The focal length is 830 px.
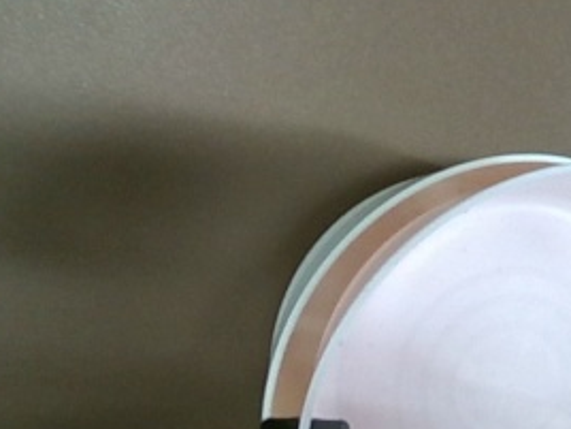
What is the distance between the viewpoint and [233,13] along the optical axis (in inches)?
8.14

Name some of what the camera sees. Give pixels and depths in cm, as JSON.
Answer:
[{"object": "white bowl", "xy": [333, 259], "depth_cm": 18.5}]

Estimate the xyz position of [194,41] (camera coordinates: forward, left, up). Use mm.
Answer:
(206, 22, 43)

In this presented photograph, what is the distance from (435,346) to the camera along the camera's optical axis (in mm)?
206

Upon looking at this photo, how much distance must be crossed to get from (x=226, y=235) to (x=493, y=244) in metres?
0.068

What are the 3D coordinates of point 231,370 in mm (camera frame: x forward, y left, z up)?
(226, 14, -41)

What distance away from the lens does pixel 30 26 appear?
0.646ft

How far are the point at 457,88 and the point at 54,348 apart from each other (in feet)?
0.412

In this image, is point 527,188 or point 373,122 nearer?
point 527,188

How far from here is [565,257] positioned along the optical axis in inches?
8.01

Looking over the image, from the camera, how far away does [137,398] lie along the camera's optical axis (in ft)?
0.729

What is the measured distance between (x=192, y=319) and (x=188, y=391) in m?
0.020

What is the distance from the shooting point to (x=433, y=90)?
0.223 metres

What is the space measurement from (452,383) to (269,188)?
0.068 metres

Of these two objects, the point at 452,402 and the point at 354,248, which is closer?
the point at 354,248

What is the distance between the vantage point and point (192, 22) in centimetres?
20.5

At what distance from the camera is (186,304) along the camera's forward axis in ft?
0.722
